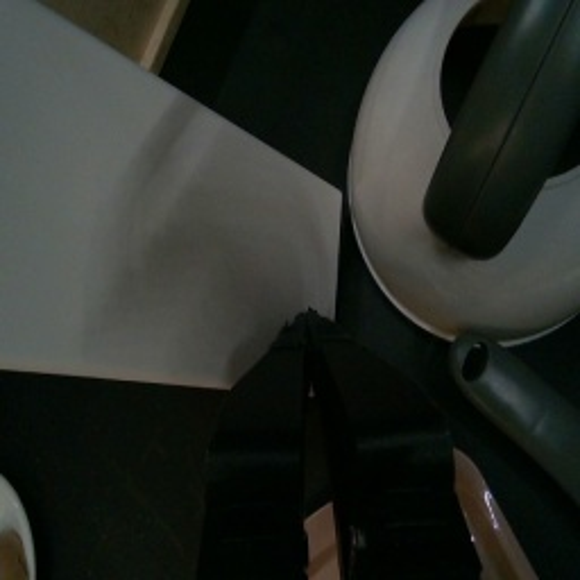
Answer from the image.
i need the depth for the spot at pixel [517, 55] about 7.6 cm
What distance is the spot at pixel [350, 350] from the camera at? about 10.7 cm
What's the distance to the spot at pixel [257, 395] from the camera position? about 8.8 cm
Is the spot at pixel [121, 128] or is the spot at pixel [32, 544] the farther one from the camera? the spot at pixel [32, 544]
What's the distance to the spot at pixel [64, 157] from the camera position? about 8.1 cm
How far away does the spot at pixel [41, 254] sit from the point where this was shot? about 7.8 cm
Measure the straight-line distance from the spot at pixel [64, 157] to the spot at pixel [517, 55]. about 10.2 cm
What is the Euclidean distance between the spot at pixel [121, 128] and the spot at pixel [32, 544]? about 20.6 cm
